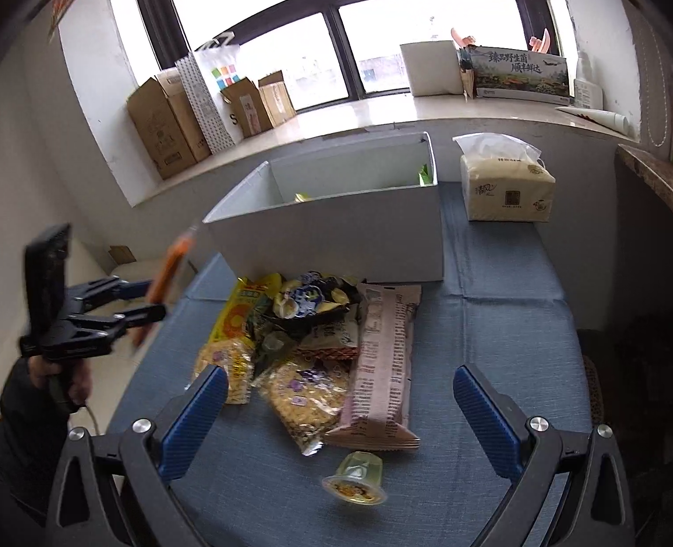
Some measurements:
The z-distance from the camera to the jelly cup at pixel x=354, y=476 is 5.6 inches.
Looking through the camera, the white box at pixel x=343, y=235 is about 11.3 inches away.
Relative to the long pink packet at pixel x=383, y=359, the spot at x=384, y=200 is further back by 1.4 inches.
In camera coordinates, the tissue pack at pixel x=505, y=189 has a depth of 12.1 inches.
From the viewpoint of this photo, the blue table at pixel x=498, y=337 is 8.8 inches away.
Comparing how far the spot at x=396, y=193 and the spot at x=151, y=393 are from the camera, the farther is the spot at x=151, y=393.
